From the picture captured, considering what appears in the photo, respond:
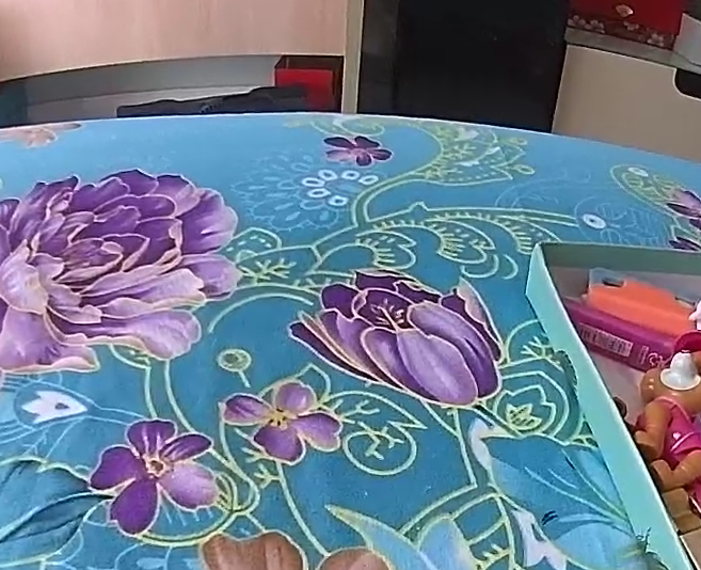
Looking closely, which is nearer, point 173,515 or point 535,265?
point 173,515

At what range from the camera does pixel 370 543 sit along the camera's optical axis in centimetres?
19.5

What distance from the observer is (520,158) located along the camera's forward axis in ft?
1.460

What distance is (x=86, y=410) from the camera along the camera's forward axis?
0.237 m

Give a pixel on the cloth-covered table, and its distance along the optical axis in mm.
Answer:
(19, 457), 217 mm

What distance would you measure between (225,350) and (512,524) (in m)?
0.137

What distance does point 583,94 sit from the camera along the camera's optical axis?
4.369 feet

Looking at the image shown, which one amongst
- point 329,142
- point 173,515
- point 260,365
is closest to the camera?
point 173,515

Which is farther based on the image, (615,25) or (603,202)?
(615,25)

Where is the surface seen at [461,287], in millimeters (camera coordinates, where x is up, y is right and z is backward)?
(0, 54, -322)

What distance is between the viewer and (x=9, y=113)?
1.566m

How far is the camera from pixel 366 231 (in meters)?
0.356

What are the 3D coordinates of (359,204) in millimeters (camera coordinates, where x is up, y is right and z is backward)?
(47, 5, -377)

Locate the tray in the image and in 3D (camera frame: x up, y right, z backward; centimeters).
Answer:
[649,479], at (-5.8, 9.6, -18.7)

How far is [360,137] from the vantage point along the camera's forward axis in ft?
1.483

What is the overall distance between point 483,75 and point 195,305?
1157 millimetres

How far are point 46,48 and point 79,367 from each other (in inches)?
57.37

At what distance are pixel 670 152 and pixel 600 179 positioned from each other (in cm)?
113.8

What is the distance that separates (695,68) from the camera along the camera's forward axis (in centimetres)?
130.5
